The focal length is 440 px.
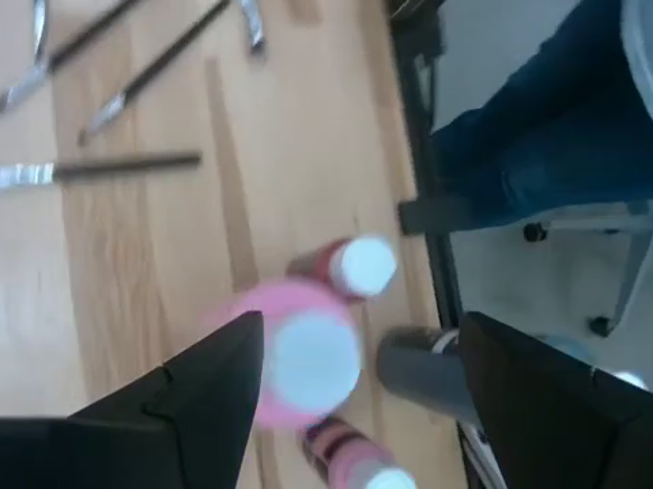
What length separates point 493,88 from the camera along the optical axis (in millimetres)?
1336

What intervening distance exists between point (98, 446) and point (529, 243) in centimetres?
145.9

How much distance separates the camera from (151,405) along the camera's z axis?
0.060 m

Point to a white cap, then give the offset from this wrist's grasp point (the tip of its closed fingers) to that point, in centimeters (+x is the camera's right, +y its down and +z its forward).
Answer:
[312, 356], offset (-1.5, 1.1, 1.4)

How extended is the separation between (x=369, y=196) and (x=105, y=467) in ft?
0.937

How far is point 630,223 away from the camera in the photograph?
1.299 meters

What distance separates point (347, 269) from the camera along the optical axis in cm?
19.7

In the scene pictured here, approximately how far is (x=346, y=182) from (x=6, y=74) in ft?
0.702

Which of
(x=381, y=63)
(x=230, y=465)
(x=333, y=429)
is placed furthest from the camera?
(x=381, y=63)

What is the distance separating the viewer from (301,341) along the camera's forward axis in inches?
4.85

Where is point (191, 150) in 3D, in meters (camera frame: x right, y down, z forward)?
(-0.086, -0.060, 0.281)

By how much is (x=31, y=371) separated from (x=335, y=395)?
20.1 centimetres

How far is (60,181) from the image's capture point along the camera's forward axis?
25.5 cm

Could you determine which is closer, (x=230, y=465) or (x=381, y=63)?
(x=230, y=465)

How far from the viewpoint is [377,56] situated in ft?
1.096

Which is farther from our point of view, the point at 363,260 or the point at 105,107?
the point at 105,107

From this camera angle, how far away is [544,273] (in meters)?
1.347

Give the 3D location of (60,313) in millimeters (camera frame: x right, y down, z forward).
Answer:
(-149, 38, 246)
